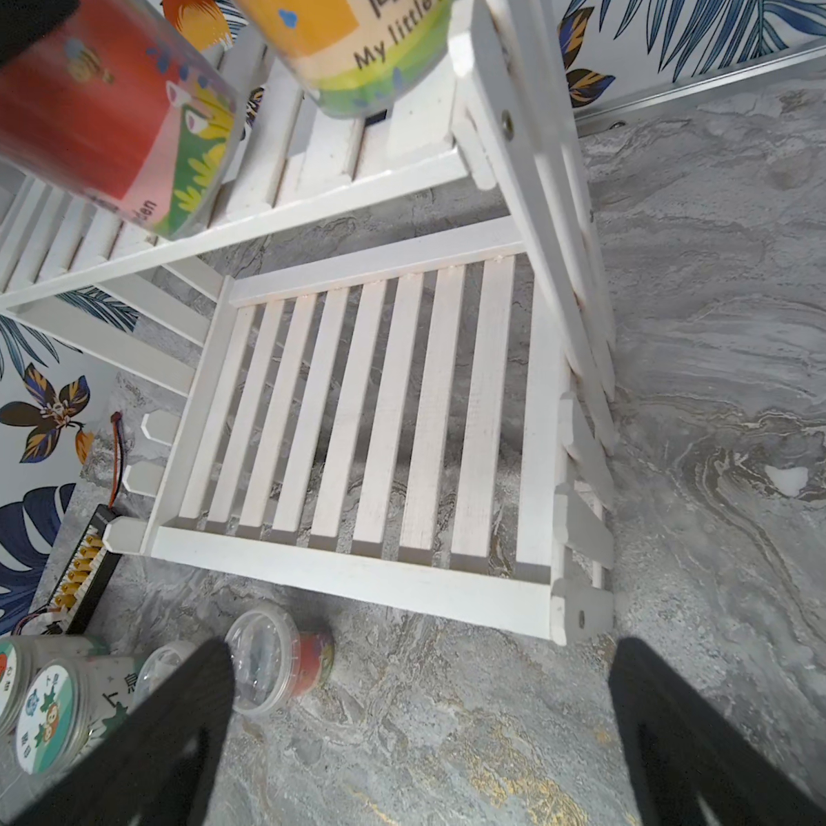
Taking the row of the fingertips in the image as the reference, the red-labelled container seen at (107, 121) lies above it.
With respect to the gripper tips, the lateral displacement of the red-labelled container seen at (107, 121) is 9.4 centimeters left.
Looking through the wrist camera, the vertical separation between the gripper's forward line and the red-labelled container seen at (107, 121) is 9.6 centimeters up.
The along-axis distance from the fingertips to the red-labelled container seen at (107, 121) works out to 9.1 centimeters.
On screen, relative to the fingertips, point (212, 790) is lower.
